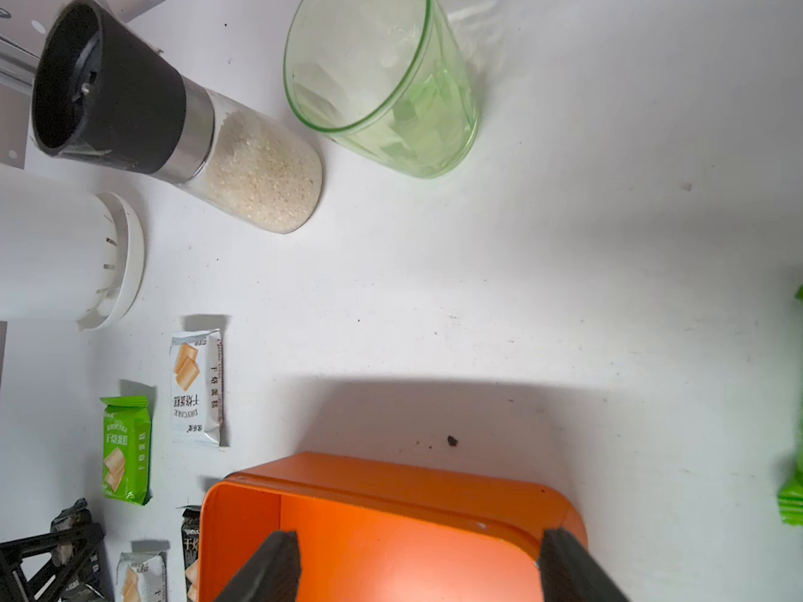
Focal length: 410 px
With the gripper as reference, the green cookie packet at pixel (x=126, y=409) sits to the left.
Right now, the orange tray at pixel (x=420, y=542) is 13.3cm from the gripper tips.
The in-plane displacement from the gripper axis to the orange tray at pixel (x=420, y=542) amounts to 0.2cm right and 10.6cm down.
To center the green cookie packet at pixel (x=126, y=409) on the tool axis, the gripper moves 24.0cm left and 12.4cm down.
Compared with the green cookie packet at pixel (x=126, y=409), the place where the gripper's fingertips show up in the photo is lower.
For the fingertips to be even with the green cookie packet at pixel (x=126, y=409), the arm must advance 20.5cm.
